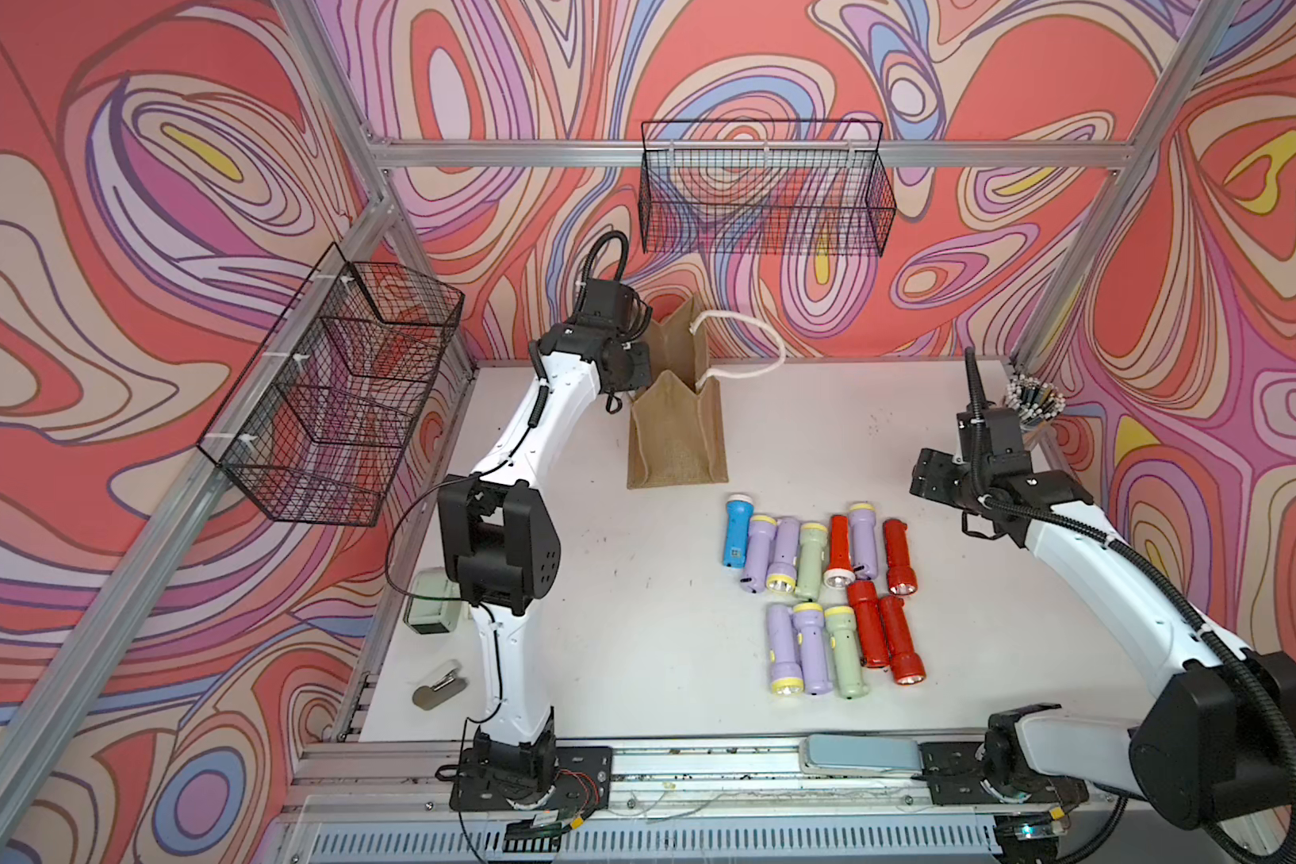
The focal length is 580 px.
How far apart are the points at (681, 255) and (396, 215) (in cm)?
47.9
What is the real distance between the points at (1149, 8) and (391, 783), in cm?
144.8
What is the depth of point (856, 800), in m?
0.737
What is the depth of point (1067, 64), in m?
0.830
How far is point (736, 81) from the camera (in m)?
0.849
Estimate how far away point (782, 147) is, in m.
0.893
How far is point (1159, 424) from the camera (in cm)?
88.1
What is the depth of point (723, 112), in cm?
88.7
